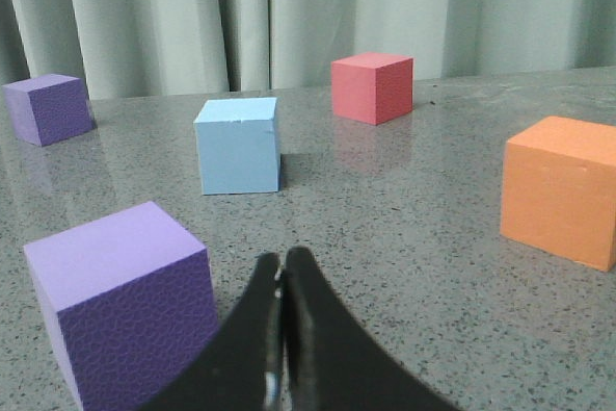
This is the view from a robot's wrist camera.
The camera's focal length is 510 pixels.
If the orange cube seen at (x=559, y=163) were slid straight toward the purple cube seen at (x=123, y=285), would it move right or left across the image? left
To move the purple cube seen at (x=123, y=285) off the picture by the shortest route, should it be slid right or left? left
Would at least one of these be false in the camera view: 'the orange cube seen at (x=559, y=163) is left of the gripper', 'the gripper is right of the orange cube seen at (x=559, y=163)'? yes
Turn the image a quarter turn counterclockwise. Which of the purple cube seen at (x=123, y=285) or the orange cube seen at (x=559, y=163) would then be further left? the orange cube
